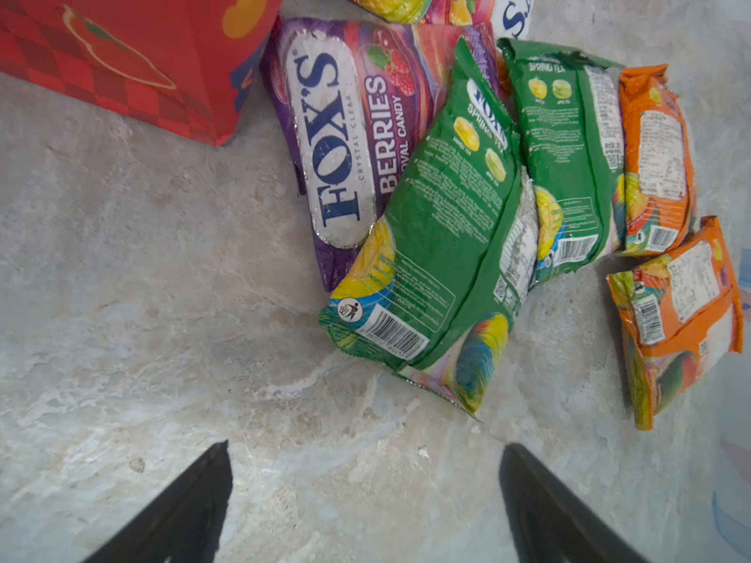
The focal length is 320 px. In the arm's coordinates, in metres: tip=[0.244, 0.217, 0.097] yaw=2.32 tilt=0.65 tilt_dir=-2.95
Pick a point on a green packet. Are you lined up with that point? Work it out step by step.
Green packet: at (420, 311)
Going straight down, the gripper lands at: (305, 391)
Gap right in the image ≈ 0.047 m
Gap up in the image ≈ 0.041 m
Image right, in the arm's axes = (cos(yaw), sin(yaw)) = (cos(2.32), sin(2.32)) = (-0.681, 0.732)
Image up, in the arm's axes = (-sin(yaw), cos(yaw)) = (-0.732, -0.681)
Move = gap right * image right + gap up * image up = 0.047 * (-0.681, 0.732) + 0.041 * (-0.732, -0.681) = (-0.062, 0.006) m
Target = tip + move = (0.244, 0.217) + (-0.062, 0.006) = (0.182, 0.223) m
Distance to move = sqrt((-0.062)^2 + 0.006^2) = 0.062 m
Lined up (within 0.02 m)? 0.062 >= 0.02, so no
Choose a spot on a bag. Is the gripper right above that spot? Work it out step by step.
Bag: at (677, 298)
Going straight down, the gripper lands at: (305, 391)
Gap right in the image ≈ 0.298 m
Gap up in the image ≈ 0.048 m
Image right, in the arm's axes = (cos(yaw), sin(yaw)) = (cos(2.32), sin(2.32)) = (-0.681, 0.732)
Image up, in the arm's axes = (-sin(yaw), cos(yaw)) = (-0.732, -0.681)
Move = gap right * image right + gap up * image up = 0.298 * (-0.681, 0.732) + 0.048 * (-0.732, -0.681) = (-0.238, 0.185) m
Target = tip + move = (0.244, 0.217) + (-0.238, 0.185) = (0.006, 0.402) m
Distance to move = sqrt((-0.238)^2 + 0.185^2) = 0.301 m
Lined up (within 0.02 m)? 0.301 >= 0.02, so no
